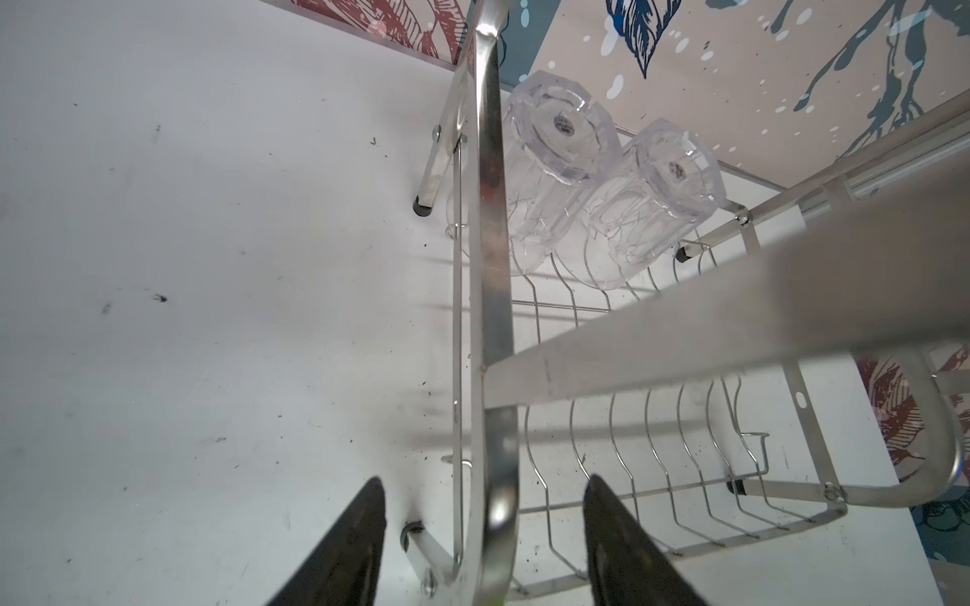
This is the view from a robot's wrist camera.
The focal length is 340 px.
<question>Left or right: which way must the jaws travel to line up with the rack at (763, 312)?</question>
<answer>Right.</answer>
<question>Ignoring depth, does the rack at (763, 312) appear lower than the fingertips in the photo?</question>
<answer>No.</answer>
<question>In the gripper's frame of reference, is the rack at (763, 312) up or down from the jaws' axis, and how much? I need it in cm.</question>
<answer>6.9 cm up.</answer>
